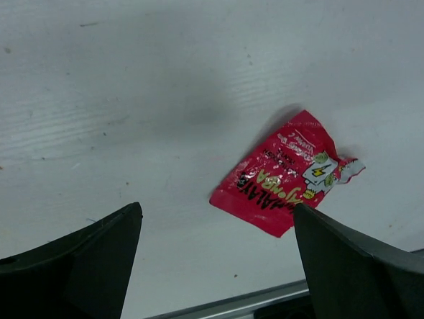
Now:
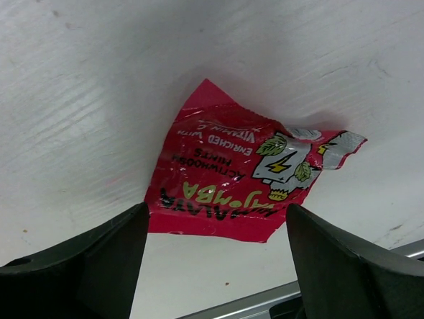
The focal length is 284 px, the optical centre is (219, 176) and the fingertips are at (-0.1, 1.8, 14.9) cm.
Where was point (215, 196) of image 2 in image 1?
[274, 185]
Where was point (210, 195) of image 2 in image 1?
[271, 183]
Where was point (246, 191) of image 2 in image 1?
[292, 185]
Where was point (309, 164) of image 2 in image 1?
[334, 175]
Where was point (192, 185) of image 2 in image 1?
[265, 173]
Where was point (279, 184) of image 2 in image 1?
[313, 186]
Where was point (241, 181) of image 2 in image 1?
[293, 178]
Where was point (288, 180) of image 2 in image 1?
[319, 183]
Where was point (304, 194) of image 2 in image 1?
[321, 198]
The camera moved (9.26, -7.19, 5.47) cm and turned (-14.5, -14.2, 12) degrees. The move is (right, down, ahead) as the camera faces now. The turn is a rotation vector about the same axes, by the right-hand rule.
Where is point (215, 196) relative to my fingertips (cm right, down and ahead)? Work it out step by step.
Same point in image 1: (274, 185)
Lens distortion: small
Without the rotation = (274, 185) rotated by (14.5, 14.2, -12) degrees = (348, 89)
Parallax in x = 348 - 215 = 133 px
Pixels from centre = 348 - 219 = 129 px
Depth = (focal length * move right - pixels from centre * move ahead) / parallax = (284 * 9.26 - 129 * 5.47) / 133 = (2629.84 - 705.63) / 133 = 1924.21 / 133 = 14.5 cm
Right of the camera = (x - centre x) * depth / focal length = (215 - 219) * 14.5 / 284 = -0.2 cm
Down from the camera = (y - centre y) * depth / focal length = (196 - 176) * 14.5 / 284 = 1.0 cm
From the fingertips = (right, down, depth) - fingertips = (-0.2, 1.0, 14.5) - (-0.1, 1.8, 14.9) = (-0.1, -0.8, -0.4) cm
Is that point where the fingertips would close? yes
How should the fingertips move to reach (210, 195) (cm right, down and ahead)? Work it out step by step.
Same point in image 1: (271, 183)
Lens distortion: small
Without the rotation = (271, 183) rotated by (14.5, 14.2, -12) degrees = (344, 87)
Parallax in x = 344 - 210 = 134 px
Pixels from centre = 344 - 219 = 125 px
Depth = (focal length * move right - pixels from centre * move ahead) / parallax = (284 * 9.26 - 125 * 5.47) / 134 = (2629.84 - 683.75) / 134 = 1946.09 / 134 = 14.5 cm
Right of the camera = (x - centre x) * depth / focal length = (210 - 219) * 14.5 / 284 = -0.5 cm
Down from the camera = (y - centre y) * depth / focal length = (195 - 176) * 14.5 / 284 = 1.0 cm
From the fingertips = (right, down, depth) - fingertips = (-0.5, 1.0, 14.5) - (-0.1, 1.8, 14.9) = (-0.4, -0.8, -0.4) cm
Is that point where the fingertips would close? yes
